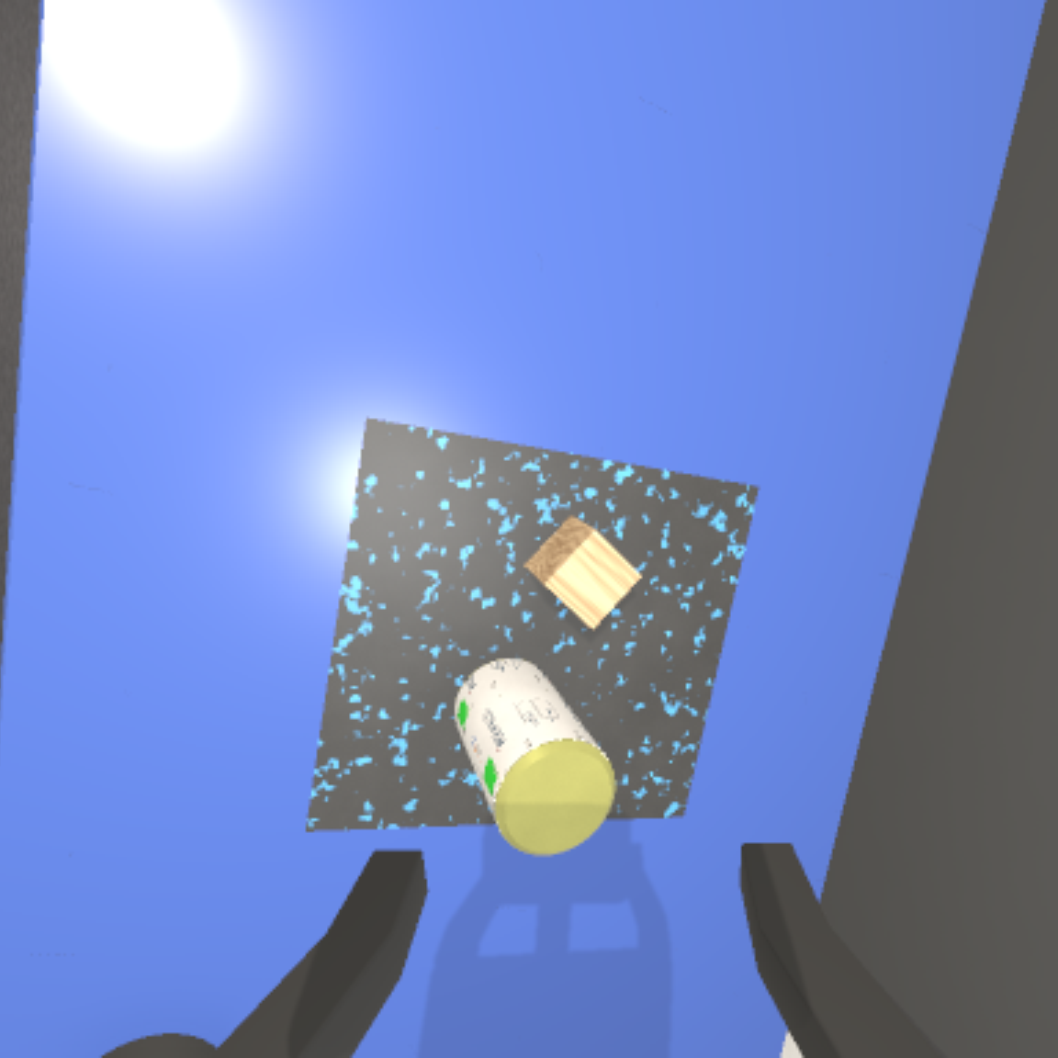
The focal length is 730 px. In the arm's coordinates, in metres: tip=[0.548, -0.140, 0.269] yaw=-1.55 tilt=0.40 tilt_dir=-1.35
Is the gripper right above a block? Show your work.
Block: pixel (582, 571)
Spot straight below the gripper: (392, 517)
Gap right in the picture: about 0.102 m
Gap up in the picture: about -0.037 m
Picture right, in the arm's axes = (cos(yaw), sin(yaw)) = (cos(-1.55), sin(-1.55)) = (0.021, -1.000)
Picture up, in the arm's axes = (-sin(yaw), cos(yaw)) = (1.000, 0.021)
Move = gap right * picture right + gap up * picture up = 0.102 * (0.021, -1.000) + (-0.037) * (1.000, 0.021) = (-0.035, -0.103) m
Goal = tip + move = (0.548, -0.140) + (-0.035, -0.103) = (0.513, -0.243) m
Length of the move = sqrt((-0.035)^2 + (-0.103)^2) = 0.109 m
Lined up (within 0.02 m)? 0.109 >= 0.02, so no
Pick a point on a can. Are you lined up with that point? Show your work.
Can: pixel (533, 759)
Spot straight below the gripper: (392, 517)
Gap right in the picture: about 0.045 m
Gap up in the picture: about -0.106 m
Picture right, in the arm's axes = (cos(yaw), sin(yaw)) = (cos(-1.55), sin(-1.55)) = (0.021, -1.000)
Picture up, in the arm's axes = (-sin(yaw), cos(yaw)) = (1.000, 0.021)
Move = gap right * picture right + gap up * picture up = 0.045 * (0.021, -1.000) + (-0.106) * (1.000, 0.021) = (-0.105, -0.047) m
Goal = tip + move = (0.548, -0.140) + (-0.105, -0.047) = (0.443, -0.187) m
Length of the move = sqrt((-0.105)^2 + (-0.047)^2) = 0.115 m
Lined up (within 0.02 m)? 0.115 >= 0.02, so no
